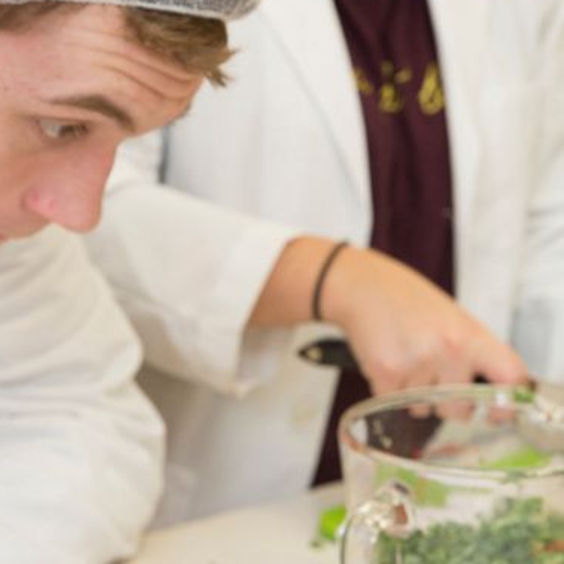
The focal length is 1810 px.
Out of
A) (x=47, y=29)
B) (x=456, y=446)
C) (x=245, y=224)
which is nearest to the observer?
(x=47, y=29)

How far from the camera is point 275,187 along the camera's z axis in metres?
1.76

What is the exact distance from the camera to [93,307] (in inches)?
56.7

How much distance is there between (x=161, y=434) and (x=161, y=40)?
0.45m

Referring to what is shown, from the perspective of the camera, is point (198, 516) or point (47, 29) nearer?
point (47, 29)

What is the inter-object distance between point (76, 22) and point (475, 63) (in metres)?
0.83

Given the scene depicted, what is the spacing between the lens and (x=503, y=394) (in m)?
1.30

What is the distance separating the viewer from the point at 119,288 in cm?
167

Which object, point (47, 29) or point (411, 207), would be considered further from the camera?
point (411, 207)

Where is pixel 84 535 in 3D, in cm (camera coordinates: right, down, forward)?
(-14, 18, 129)

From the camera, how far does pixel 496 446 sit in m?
1.30

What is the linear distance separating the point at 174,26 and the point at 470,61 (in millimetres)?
779

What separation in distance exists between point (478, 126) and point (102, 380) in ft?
1.89

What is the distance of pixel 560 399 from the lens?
56.3 inches

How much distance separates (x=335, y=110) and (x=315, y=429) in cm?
31

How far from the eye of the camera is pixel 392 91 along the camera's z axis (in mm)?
1810

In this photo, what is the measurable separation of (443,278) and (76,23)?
840 mm

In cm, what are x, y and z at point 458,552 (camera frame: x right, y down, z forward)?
(10, 16, 109)

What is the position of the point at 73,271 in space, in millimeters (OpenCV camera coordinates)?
(-165, -8, 1431)

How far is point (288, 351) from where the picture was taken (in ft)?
5.60

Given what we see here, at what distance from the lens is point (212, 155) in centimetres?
173

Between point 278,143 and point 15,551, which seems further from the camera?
point 278,143

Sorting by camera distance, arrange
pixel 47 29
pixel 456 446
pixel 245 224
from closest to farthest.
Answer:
1. pixel 47 29
2. pixel 456 446
3. pixel 245 224
